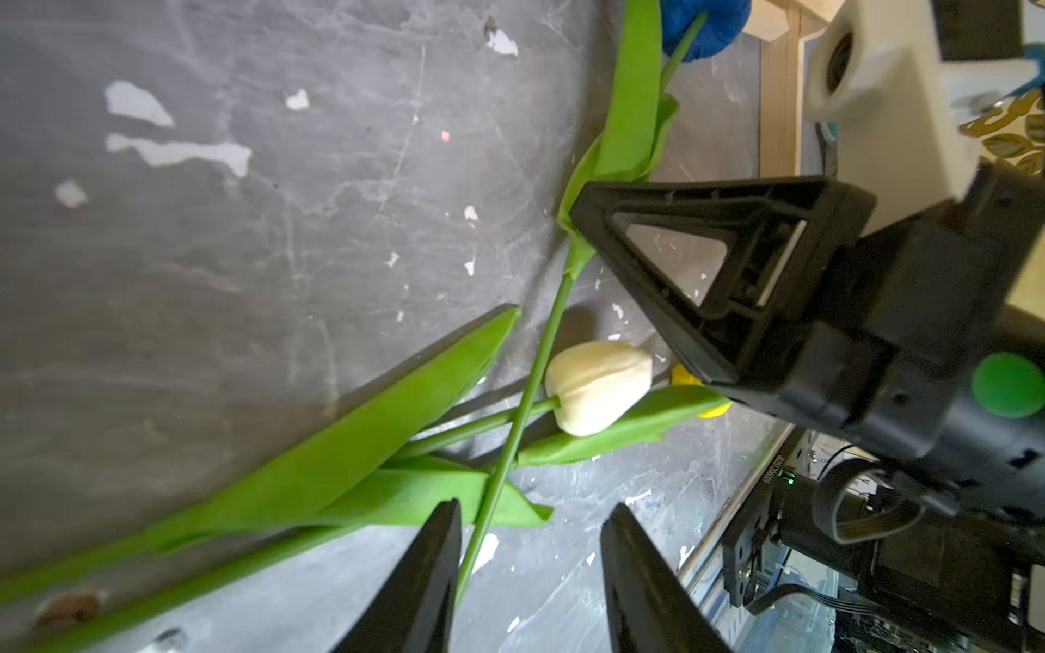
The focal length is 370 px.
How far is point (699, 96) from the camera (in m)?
0.217
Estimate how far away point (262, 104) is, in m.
0.089
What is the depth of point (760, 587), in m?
0.320
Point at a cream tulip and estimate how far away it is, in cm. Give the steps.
Position in the image: (598, 388)
Endpoints: (557, 398), (653, 366)
Span in pixels = √((653 − 557)² + (398 − 366)²) = 101 px
True span ≈ 4.3 cm
Distance from the camera = focal length × true span / span in pixels = 370 × 4.3 / 101 = 15.8 cm
